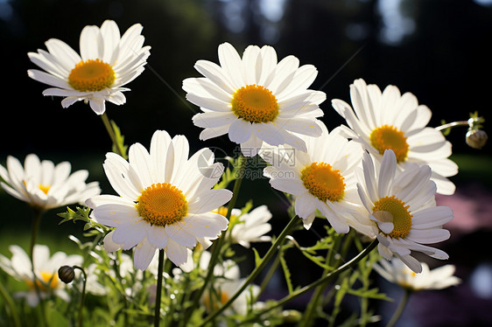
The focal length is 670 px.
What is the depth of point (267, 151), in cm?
23.5
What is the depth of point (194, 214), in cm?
22.6
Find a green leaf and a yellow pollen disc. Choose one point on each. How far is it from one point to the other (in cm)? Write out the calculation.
Green leaf: at (83, 218), depth ≈ 21.9 cm
Yellow pollen disc: at (162, 205), depth ≈ 22.5 cm
Offset across the image ≈ 2.5 cm
Depth offset = 22.5 − 21.9 = 0.6 cm
Straight-line distance = √(offset across the image² + depth offset²) = √(2.5² + 0.6²) = 2.6 cm
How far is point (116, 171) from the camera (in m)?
0.226
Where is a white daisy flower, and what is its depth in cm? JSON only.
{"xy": [161, 200], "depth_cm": 22.7}
